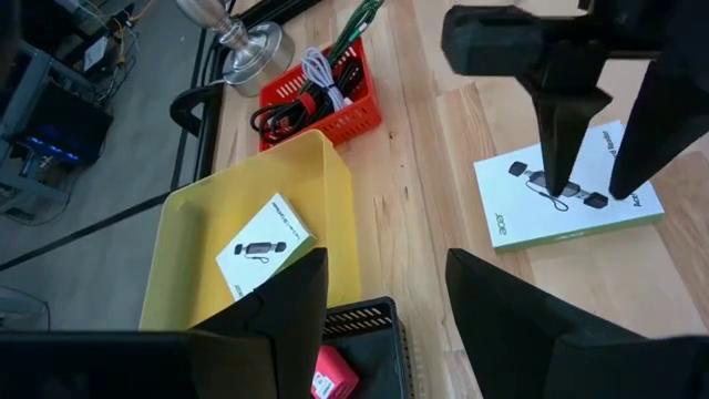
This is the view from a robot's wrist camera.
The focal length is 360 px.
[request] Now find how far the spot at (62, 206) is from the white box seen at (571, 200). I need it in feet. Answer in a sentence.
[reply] Going straight from the white box seen at (571, 200) to the spot at (62, 206) covers 12.4 ft.
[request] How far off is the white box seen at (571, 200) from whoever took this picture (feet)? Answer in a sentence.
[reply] The z-distance from the camera to the white box seen at (571, 200) is 0.9 ft.
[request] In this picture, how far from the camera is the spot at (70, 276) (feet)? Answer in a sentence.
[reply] The z-distance from the camera to the spot at (70, 276) is 8.0 ft.
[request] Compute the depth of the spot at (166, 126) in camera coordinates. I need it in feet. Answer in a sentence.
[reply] The estimated depth of the spot at (166, 126) from the camera is 8.5 ft.
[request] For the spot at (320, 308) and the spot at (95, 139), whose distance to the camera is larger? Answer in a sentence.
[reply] Of the pair the spot at (320, 308) and the spot at (95, 139), the one farther out is the spot at (95, 139).
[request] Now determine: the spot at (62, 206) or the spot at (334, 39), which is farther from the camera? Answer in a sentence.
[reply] Of the spot at (62, 206) and the spot at (334, 39), the one farther from the camera is the spot at (62, 206).
